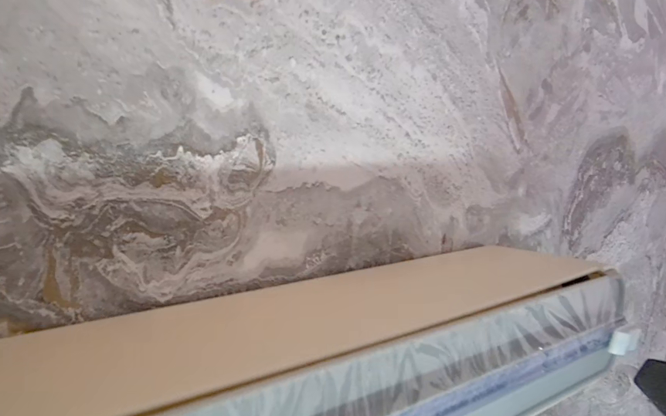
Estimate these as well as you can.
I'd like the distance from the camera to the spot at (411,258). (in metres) 0.284
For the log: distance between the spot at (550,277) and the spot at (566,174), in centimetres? 15.5
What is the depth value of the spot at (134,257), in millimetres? 164
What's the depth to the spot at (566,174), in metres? 0.406
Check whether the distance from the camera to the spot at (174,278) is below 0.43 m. yes
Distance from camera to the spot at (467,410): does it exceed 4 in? yes
